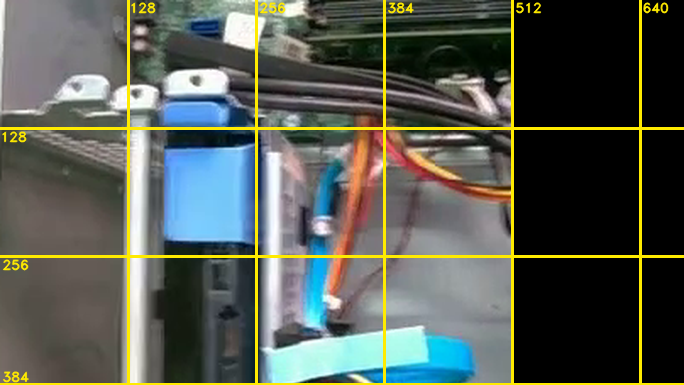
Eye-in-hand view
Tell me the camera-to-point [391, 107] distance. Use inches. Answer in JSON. {"result_in": 10.0}
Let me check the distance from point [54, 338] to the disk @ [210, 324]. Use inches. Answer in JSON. {"result_in": 4.2}
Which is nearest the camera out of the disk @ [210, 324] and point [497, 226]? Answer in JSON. {"result": "disk @ [210, 324]"}
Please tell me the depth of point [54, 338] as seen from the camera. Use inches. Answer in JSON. {"result_in": 10.5}
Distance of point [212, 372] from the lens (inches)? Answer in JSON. {"result_in": 7.3}
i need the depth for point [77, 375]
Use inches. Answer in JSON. {"result_in": 11.0}
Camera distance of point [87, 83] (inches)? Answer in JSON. {"result_in": 7.8}
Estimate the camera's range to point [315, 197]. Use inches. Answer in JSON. {"result_in": 10.7}
